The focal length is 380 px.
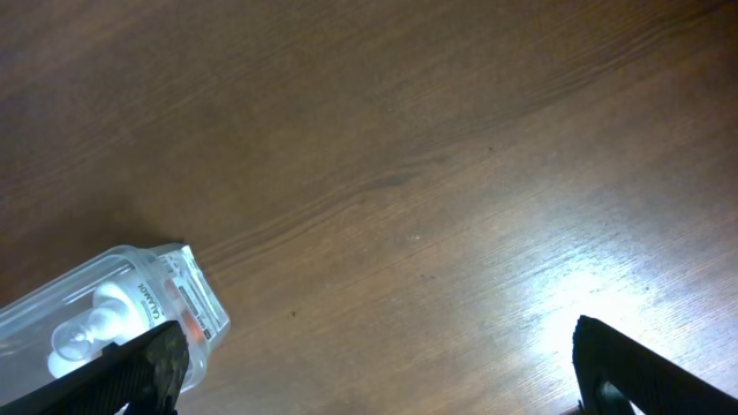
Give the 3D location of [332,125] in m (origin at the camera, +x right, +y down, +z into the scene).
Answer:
(-0.034, -0.084, 0.386)

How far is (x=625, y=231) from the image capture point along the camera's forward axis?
0.39 metres

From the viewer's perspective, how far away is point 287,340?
1.328 ft

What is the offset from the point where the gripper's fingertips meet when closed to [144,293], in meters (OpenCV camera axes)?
(-0.182, 0.037, 0.212)

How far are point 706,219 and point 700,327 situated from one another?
117 millimetres

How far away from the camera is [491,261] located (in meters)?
0.40

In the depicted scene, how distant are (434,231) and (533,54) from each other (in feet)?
0.68

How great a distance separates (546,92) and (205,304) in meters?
0.41

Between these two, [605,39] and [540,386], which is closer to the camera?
[605,39]

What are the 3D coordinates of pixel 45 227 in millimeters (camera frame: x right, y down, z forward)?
(-346, 23, 400)

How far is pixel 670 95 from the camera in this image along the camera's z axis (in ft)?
1.24

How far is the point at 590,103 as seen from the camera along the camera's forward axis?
38.1 centimetres

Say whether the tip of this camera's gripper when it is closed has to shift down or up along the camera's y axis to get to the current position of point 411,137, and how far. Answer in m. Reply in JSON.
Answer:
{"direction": "up", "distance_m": 0.105}

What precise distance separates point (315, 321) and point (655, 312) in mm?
364

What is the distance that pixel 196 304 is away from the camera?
354 millimetres

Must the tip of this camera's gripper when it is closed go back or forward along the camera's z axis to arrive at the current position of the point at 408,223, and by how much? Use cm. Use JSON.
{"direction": "forward", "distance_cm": 29.8}

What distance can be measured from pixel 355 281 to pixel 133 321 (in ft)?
0.67

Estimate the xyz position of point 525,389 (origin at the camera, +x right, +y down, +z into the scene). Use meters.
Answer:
(0.174, 0.199, 0.405)

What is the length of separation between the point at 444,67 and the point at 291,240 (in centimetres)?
23.9

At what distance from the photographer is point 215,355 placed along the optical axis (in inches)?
16.06

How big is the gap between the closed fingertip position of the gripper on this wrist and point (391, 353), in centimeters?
33.5

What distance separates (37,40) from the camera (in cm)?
38.6

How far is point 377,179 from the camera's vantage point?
39.0 cm

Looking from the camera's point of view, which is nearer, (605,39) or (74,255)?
(605,39)
